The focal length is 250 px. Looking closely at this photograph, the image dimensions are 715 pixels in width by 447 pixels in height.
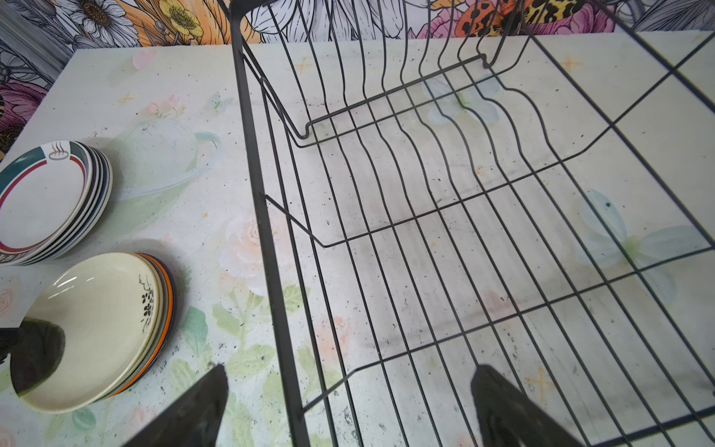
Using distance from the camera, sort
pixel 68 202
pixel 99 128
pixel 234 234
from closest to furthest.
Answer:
pixel 234 234 → pixel 68 202 → pixel 99 128

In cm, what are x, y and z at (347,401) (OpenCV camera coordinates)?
(-0.3, 15.0, 24.4)

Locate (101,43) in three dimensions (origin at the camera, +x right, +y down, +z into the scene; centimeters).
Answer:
(-49.8, -36.5, 50.3)

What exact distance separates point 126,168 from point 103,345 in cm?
25.1

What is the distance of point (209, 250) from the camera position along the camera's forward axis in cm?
32.2

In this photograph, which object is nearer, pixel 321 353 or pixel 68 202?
pixel 321 353

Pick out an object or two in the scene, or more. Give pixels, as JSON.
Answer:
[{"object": "black wire dish rack", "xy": [425, 194]}]

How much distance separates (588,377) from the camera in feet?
0.714

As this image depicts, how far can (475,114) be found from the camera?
310 millimetres

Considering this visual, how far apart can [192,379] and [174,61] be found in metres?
0.509

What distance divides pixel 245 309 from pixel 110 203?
0.280 m

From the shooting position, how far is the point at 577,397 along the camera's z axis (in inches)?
8.52

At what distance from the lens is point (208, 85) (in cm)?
42.5

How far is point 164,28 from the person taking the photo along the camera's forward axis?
0.453m

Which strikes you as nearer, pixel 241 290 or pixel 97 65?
pixel 241 290

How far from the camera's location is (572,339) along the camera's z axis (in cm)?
23.0

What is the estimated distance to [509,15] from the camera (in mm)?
352

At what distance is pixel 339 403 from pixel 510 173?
0.300m
